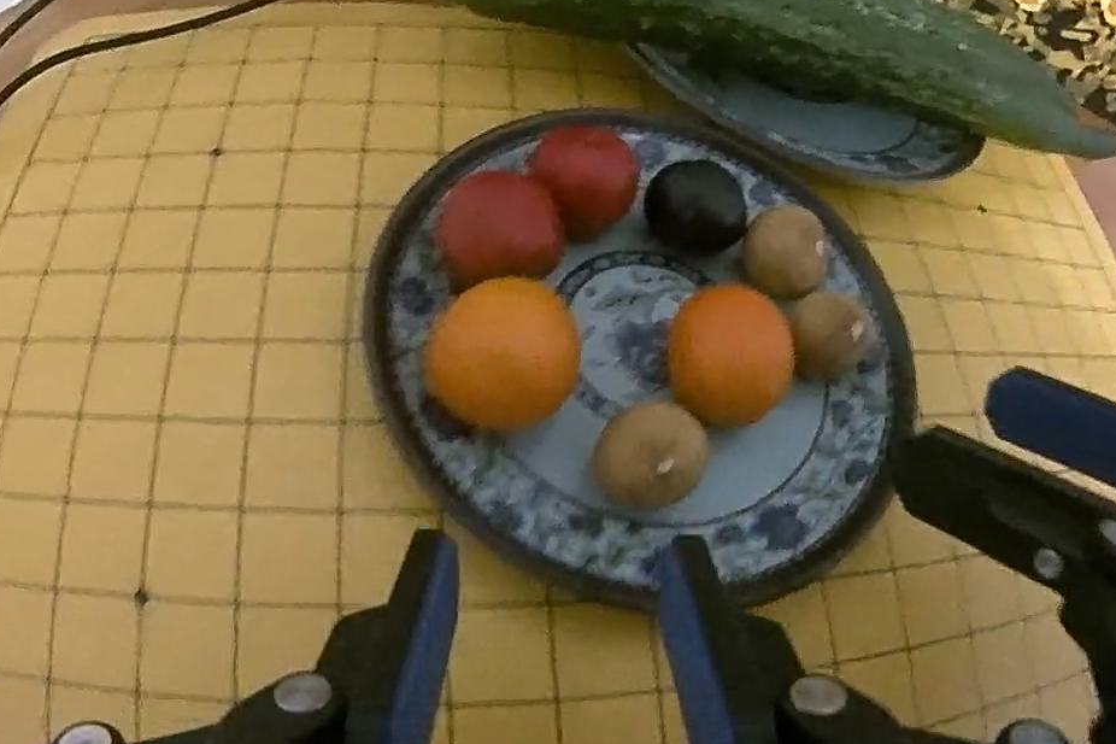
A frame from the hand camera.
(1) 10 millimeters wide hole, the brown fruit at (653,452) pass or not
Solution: No
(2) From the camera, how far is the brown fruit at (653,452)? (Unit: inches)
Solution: 6.1 inches
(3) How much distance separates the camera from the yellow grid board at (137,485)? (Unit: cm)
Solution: 15.6 centimeters
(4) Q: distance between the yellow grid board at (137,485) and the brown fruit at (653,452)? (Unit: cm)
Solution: 12.2 centimeters
